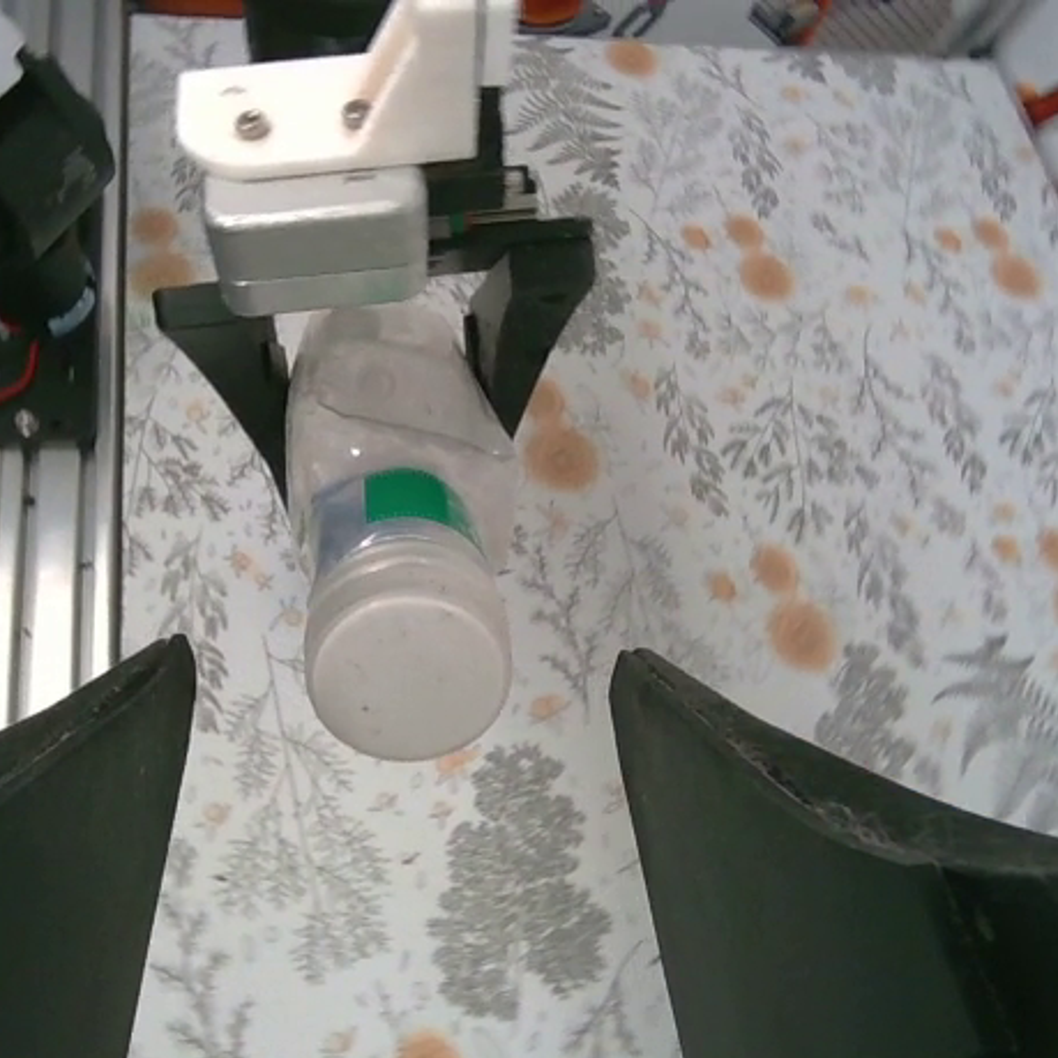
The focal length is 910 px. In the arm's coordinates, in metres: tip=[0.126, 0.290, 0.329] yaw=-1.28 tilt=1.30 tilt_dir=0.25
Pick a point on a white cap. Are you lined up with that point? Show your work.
White cap: pixel (404, 623)
Spot straight below the gripper: (377, 717)
Offset right in the picture ≈ 0.003 m
Offset up in the picture ≈ 0.014 m
Picture right, in the arm's axes = (cos(yaw), sin(yaw)) = (cos(-1.28), sin(-1.28)) = (0.287, -0.958)
Picture up, in the arm's axes = (-sin(yaw), cos(yaw)) = (0.958, 0.287)
Move = offset right × picture right + offset up × picture up = 0.003 × (0.287, -0.958) + 0.014 × (0.958, 0.287) = (0.014, 0.001) m
Goal = tip + move = (0.126, 0.290) + (0.014, 0.001) = (0.140, 0.291) m
Length of the move = √(0.014² + 0.001²) = 0.014 m
Lined up (within 0.02 m)? 0.014 < 0.02, so yes
